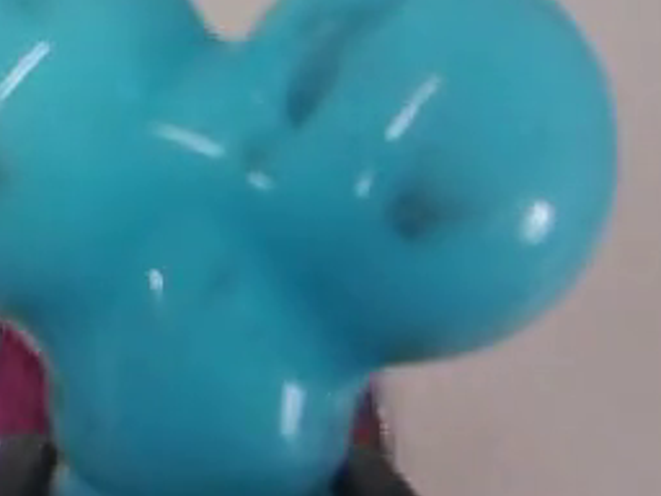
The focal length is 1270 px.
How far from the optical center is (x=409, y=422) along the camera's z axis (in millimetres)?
470

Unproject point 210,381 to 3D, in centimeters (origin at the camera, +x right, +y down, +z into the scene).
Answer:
(-0.9, 1.0, 9.6)

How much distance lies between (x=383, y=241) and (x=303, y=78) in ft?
0.045

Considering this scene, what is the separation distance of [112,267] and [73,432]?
14 millimetres

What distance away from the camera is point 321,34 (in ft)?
0.321

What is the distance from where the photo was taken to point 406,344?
10.0 centimetres

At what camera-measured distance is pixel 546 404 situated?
0.483 meters

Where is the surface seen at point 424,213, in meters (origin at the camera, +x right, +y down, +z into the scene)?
(0.007, -0.003, 0.093)

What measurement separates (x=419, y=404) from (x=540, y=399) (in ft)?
0.149

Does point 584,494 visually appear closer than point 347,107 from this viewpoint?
No

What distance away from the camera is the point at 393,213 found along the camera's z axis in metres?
0.093

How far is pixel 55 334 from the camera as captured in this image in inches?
3.84

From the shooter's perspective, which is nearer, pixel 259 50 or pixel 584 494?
pixel 259 50

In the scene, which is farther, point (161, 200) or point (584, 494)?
point (584, 494)

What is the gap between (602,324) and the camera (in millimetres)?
495

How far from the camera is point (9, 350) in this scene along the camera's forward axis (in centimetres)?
41.1

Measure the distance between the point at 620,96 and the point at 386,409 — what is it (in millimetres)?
157

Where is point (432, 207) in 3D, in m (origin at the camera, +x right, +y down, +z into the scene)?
(0.007, -0.003, 0.093)

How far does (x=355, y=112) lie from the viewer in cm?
9.4

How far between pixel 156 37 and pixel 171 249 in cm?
1.6
